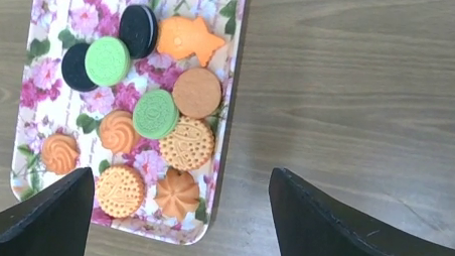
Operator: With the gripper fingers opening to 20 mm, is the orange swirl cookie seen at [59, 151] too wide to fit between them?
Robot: yes
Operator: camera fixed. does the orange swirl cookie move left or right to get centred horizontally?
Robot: right
